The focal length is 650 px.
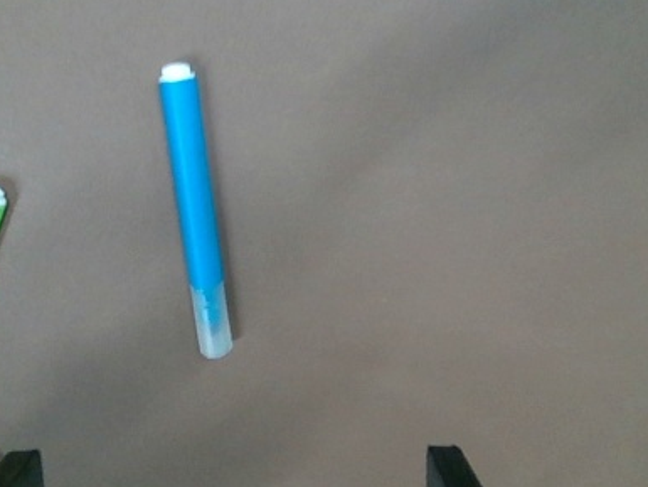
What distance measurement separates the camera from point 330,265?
30.7cm

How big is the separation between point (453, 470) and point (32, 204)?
0.223 meters

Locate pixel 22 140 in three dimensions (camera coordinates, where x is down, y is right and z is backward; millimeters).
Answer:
(-45, -131, -274)

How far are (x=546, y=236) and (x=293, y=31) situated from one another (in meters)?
0.151

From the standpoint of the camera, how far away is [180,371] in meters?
0.316

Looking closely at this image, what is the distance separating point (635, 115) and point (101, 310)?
26.0 cm

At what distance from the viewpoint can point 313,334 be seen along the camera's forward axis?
1.039 ft

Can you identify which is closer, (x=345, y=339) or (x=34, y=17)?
(x=34, y=17)

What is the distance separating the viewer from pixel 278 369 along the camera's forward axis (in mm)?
321

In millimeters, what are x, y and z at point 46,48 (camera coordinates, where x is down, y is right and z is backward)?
(-82, -117, -263)

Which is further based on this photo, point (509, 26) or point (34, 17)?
point (509, 26)

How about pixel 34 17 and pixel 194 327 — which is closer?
pixel 34 17

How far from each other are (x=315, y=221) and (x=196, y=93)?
79mm

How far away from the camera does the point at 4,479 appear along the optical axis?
0.426 ft

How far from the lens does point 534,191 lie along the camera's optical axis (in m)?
0.305

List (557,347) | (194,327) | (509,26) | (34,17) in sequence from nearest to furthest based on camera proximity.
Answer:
(34,17) → (509,26) → (194,327) → (557,347)

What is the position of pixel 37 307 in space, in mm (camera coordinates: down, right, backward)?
(30, -135, -298)

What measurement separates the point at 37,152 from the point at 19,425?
139 mm

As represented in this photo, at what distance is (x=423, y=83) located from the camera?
285mm

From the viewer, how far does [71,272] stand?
0.295 metres

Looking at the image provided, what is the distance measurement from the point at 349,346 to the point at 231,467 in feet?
0.294

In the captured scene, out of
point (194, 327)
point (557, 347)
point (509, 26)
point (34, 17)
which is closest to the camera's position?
point (34, 17)

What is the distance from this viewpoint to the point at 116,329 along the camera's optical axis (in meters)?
0.306
